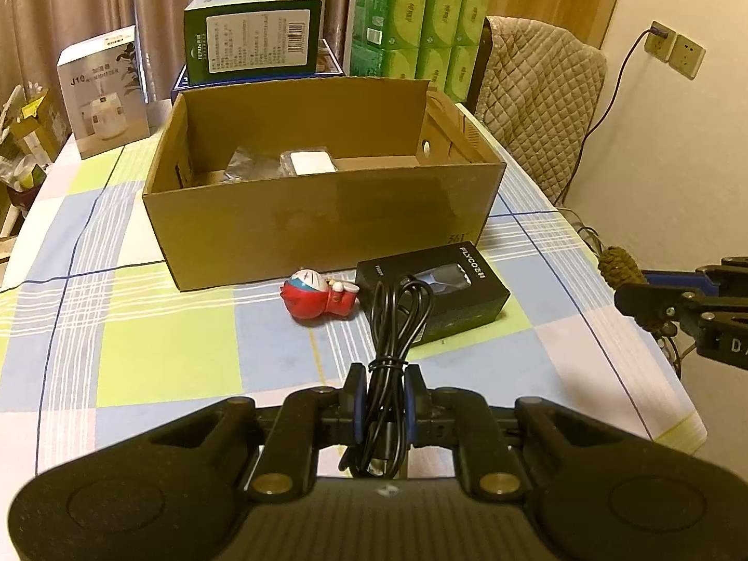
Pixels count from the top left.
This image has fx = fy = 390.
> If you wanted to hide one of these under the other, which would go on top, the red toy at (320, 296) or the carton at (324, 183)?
the carton
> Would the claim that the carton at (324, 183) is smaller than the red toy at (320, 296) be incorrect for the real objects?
yes
